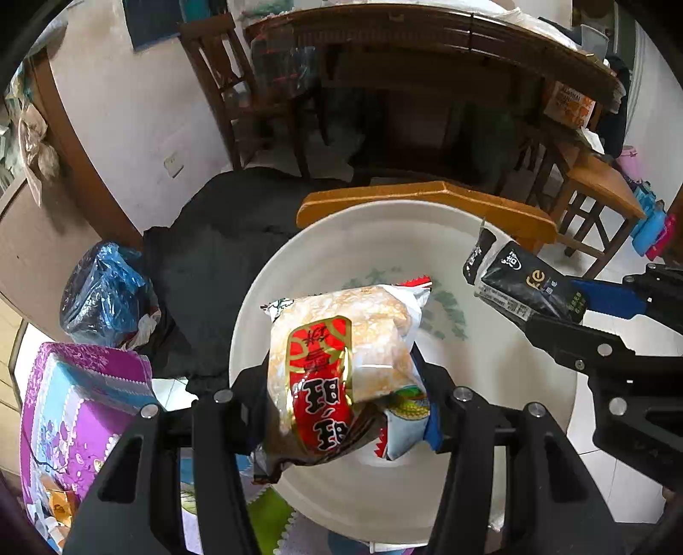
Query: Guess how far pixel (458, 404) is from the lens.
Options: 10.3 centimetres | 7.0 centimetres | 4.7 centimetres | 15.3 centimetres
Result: 7.0 centimetres
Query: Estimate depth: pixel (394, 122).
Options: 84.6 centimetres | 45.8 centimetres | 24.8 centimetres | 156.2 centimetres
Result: 84.6 centimetres
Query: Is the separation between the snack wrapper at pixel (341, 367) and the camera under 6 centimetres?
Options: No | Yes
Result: No
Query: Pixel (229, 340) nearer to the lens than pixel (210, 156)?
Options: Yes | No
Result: Yes
